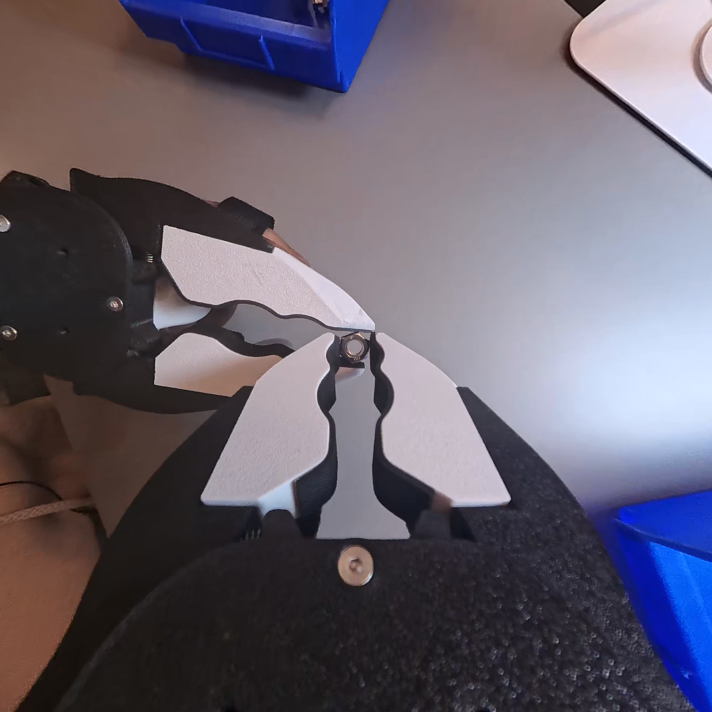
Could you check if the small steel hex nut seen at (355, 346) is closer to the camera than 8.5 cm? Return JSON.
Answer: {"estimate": false}
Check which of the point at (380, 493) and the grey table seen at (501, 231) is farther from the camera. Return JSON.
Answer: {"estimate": "grey table seen at (501, 231)"}
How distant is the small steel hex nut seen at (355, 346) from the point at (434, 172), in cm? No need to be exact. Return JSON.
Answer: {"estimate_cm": 19}
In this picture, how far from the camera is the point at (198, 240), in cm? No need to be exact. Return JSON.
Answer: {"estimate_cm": 12}
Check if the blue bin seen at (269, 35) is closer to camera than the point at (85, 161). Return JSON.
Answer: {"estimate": true}
